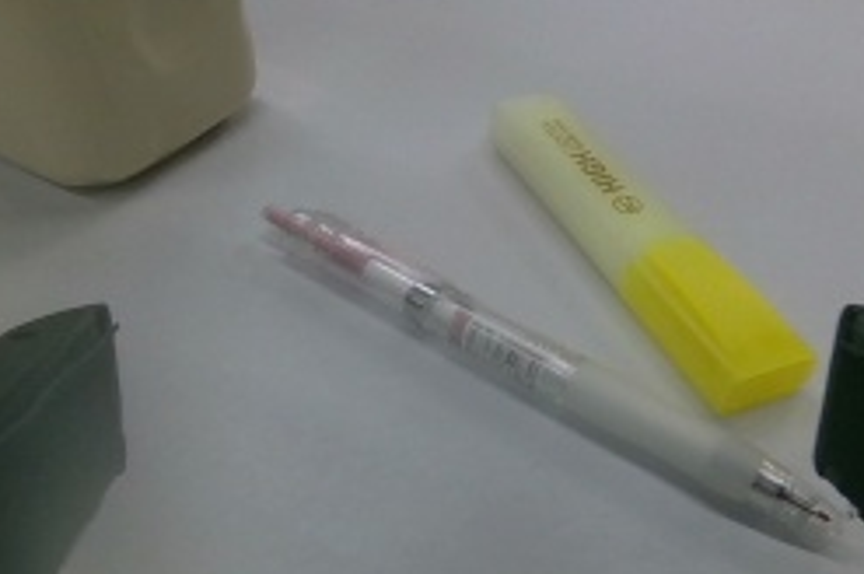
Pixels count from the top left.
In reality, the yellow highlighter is 2.2 cm wide.
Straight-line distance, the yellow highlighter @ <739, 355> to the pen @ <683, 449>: 2.5 cm.
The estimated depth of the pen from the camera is 14.6 cm.
